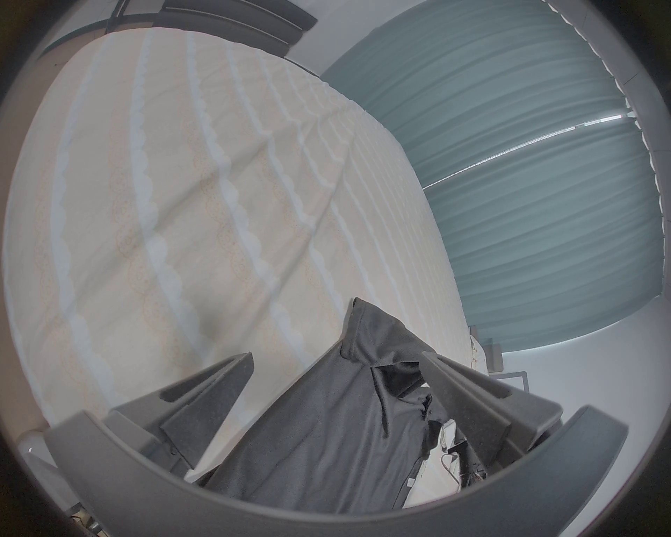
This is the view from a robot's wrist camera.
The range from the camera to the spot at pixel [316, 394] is 15 cm.
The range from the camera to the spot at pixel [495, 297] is 121 cm.
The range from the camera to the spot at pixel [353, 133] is 42 cm.
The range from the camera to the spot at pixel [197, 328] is 11 cm.
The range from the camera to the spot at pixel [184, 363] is 9 cm.
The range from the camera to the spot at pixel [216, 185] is 14 cm.
